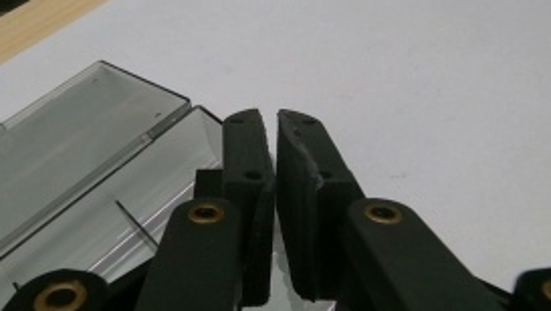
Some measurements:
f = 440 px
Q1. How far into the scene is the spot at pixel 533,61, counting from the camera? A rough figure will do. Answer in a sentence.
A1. The distance from the camera to the spot at pixel 533,61 comes out to 29cm.

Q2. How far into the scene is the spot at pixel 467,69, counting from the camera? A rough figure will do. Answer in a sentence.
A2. The distance from the camera to the spot at pixel 467,69 comes out to 29cm.

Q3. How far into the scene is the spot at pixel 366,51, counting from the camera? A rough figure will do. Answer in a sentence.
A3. The distance from the camera to the spot at pixel 366,51 comes out to 31cm.

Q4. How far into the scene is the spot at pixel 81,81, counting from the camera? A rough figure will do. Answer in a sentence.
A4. The distance from the camera to the spot at pixel 81,81 comes out to 30cm.

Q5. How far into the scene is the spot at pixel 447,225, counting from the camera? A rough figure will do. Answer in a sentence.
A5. The distance from the camera to the spot at pixel 447,225 comes out to 23cm.

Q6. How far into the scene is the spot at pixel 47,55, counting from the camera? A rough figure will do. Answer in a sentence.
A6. The distance from the camera to the spot at pixel 47,55 comes out to 32cm.

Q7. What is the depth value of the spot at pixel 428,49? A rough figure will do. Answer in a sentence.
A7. The z-distance from the camera to the spot at pixel 428,49 is 30cm.

